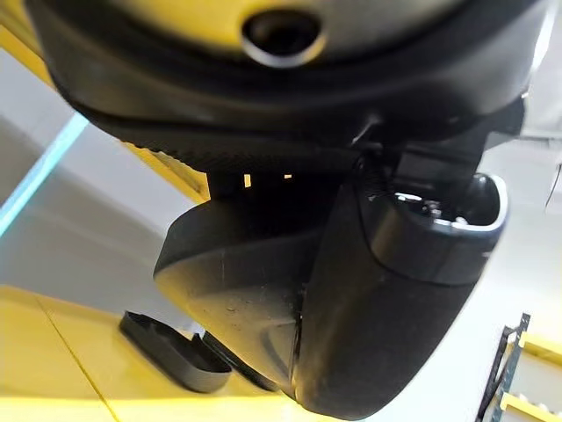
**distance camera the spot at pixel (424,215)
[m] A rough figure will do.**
roughly 0.05 m

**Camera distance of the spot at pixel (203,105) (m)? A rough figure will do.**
roughly 0.05 m

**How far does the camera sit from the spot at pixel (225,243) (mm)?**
roughly 88 mm

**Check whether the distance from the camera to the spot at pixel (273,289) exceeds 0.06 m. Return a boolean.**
true

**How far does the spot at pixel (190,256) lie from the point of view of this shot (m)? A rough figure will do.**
roughly 0.09 m

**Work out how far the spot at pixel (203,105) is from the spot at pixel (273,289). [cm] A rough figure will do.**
roughly 6 cm

